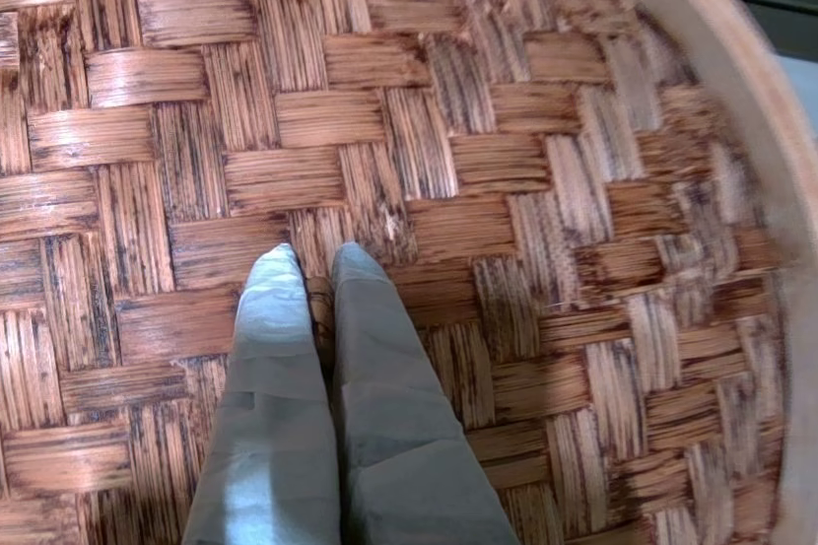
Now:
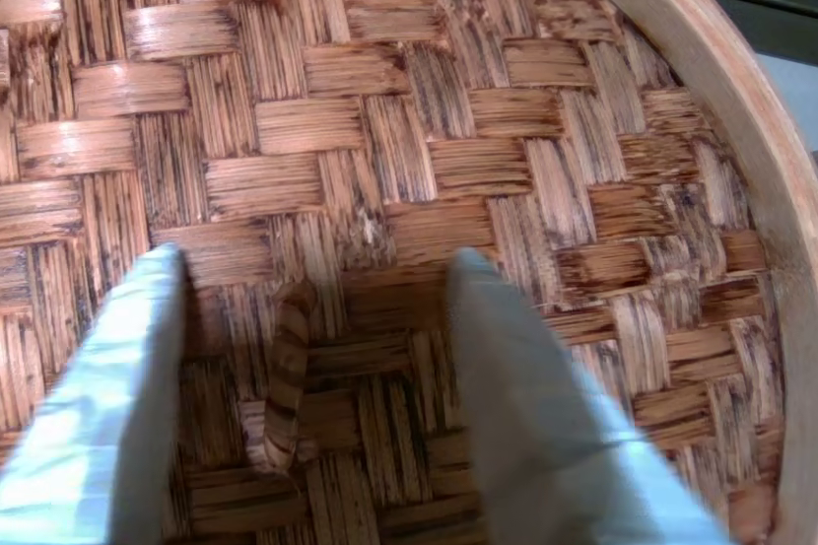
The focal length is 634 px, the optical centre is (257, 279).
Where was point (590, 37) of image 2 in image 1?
[610, 31]
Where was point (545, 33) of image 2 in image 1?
[565, 26]
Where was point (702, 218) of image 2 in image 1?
[715, 216]
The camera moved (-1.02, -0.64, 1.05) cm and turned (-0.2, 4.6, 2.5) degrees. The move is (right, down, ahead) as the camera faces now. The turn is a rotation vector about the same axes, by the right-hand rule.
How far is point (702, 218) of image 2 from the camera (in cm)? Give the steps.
Match in image 1: (715, 216)
Lens distortion: too large to triangulate
Depth ≈ 15.4 cm
